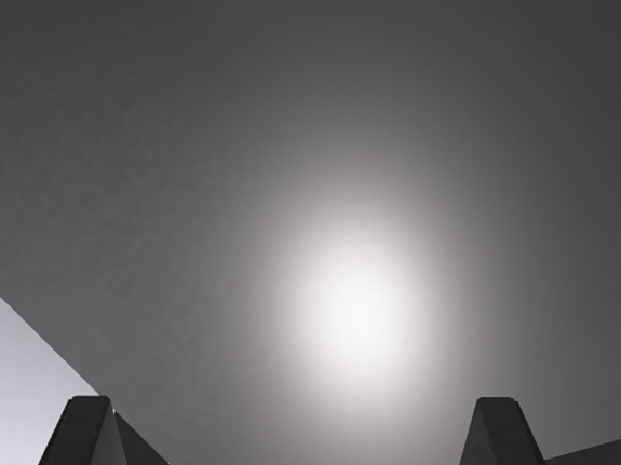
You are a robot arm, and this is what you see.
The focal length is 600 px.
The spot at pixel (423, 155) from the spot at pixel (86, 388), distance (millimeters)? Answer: 566 millimeters.
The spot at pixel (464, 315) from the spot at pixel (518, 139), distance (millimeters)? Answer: 120 millimeters.
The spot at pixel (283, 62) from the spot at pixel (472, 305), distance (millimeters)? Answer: 190 millimeters.
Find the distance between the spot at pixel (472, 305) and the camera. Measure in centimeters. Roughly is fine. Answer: 37 centimeters.
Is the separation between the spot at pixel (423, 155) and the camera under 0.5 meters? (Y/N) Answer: Y.
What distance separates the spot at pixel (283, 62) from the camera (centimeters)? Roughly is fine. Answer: 28 centimeters.
